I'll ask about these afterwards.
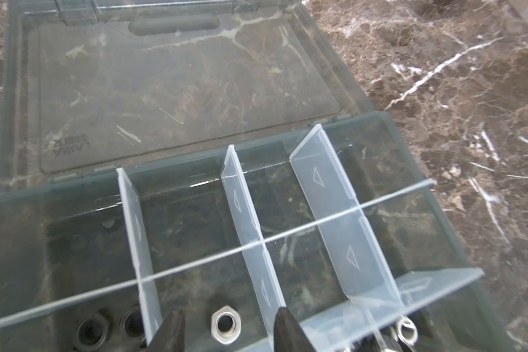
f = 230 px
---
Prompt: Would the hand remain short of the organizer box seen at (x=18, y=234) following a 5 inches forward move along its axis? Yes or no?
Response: No

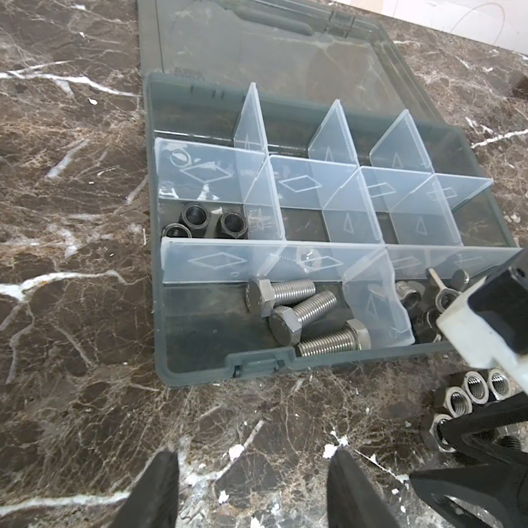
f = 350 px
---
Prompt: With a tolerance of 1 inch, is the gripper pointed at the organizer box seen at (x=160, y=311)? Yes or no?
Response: No

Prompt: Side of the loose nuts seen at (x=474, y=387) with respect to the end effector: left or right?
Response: Looks like right.

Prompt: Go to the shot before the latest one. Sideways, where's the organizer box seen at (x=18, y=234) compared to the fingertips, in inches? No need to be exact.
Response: 5 inches left, more or less.

